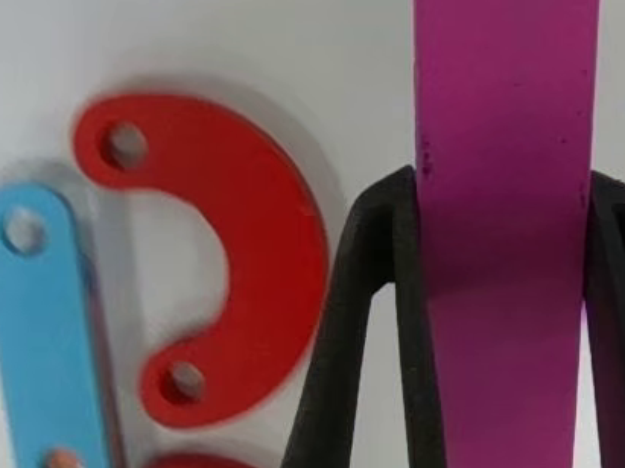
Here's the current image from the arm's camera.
Distance of the point at <326, 152> from the lens?
approx. 20.3 cm
Is the point at <119, 99> more in the foreground than the point at <513, 132>? Write 1 for yes and 0 for no.
0
The pink strip near <507, 11> and the point at <206, 274>: which is further from the camera?
the point at <206, 274>
Measure the straight-line distance from the pink strip near <507, 11> to the point at <250, 248>.
approx. 10.2 cm
I'd like the distance from the camera to the point at <536, 382>.
approx. 12.7 cm
At what distance from the camera does the point at <164, 31> appear?
approx. 20.4 cm
Depth reading at the point at <250, 248>?
approx. 20.2 cm
